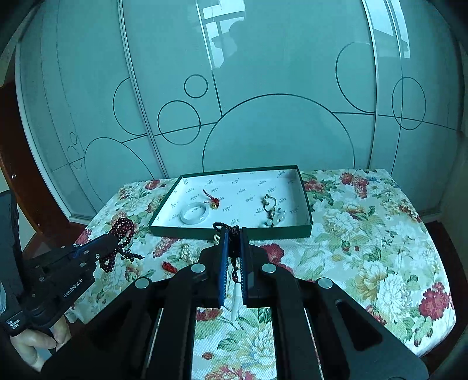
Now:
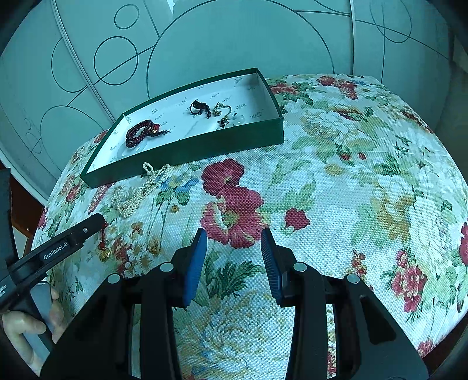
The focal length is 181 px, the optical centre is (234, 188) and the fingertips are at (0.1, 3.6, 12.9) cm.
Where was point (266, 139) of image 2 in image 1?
[299, 234]
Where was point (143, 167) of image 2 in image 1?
[213, 237]
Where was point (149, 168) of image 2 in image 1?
[217, 238]
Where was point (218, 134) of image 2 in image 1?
[271, 229]
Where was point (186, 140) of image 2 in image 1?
[248, 228]
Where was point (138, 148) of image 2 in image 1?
[202, 215]
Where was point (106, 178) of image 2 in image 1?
[172, 234]
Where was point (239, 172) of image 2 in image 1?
[280, 253]
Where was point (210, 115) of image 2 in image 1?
[260, 203]
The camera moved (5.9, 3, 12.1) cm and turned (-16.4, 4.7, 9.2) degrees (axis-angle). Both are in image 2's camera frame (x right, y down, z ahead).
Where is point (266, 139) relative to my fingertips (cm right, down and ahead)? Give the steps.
Match in image 1: (299, 234)
Lens distortion: too large to triangulate
Depth ≈ 19.3 cm
Right of the camera ≈ 3.5 cm
Down from the camera ≈ -5.5 cm
Offset = (right, down, depth) − fingertips = (3.5, -5.5, 19.3) − (0.1, 3.6, 12.9) = (3.4, -9.1, 6.4) cm
Between the fingers? no
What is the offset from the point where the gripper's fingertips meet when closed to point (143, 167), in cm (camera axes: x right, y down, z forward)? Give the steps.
Match in image 1: (213, 237)
Lens distortion: too large to triangulate
Depth ≈ 22.1 cm
Right of the camera ≈ -12.3 cm
Down from the camera ≈ -2.8 cm
Offset = (right, down, depth) − fingertips = (-12.3, -2.8, 22.1) − (0.1, 3.6, 12.9) = (-12.4, -6.4, 9.2) cm
Between the fingers? no
